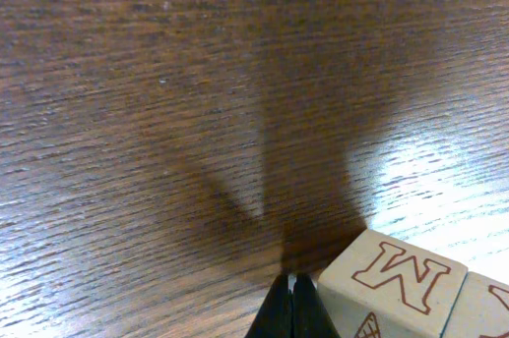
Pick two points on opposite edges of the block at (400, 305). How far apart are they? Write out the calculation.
Physical size ~ 3.0 cm
Edges: (322, 274), (444, 323)
Apparent size = sqrt((444 - 322)**2 + (323 - 274)**2) = 131 px
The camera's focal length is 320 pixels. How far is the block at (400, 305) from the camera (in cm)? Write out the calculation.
Distance = focal length * physical size / apparent size = 320 * 3.0 / 131 = 7.3 cm
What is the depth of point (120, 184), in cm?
7.2
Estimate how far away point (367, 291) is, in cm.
7.9
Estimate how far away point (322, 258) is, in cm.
10.3
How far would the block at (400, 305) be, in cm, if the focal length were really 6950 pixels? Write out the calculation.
Distance = focal length * physical size / apparent size = 6950 * 3.0 / 131 = 159.2 cm
